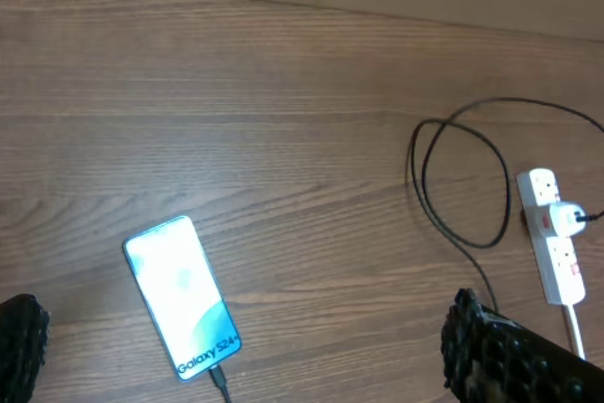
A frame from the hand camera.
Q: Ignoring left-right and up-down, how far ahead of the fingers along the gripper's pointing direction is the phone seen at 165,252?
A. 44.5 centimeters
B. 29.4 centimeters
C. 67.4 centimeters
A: B.
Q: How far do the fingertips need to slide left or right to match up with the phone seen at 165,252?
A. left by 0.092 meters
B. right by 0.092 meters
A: A.
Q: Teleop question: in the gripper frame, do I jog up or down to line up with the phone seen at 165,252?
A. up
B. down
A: B.
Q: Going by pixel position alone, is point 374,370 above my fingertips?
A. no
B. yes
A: A.
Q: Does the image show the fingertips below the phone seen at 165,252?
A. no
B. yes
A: B.
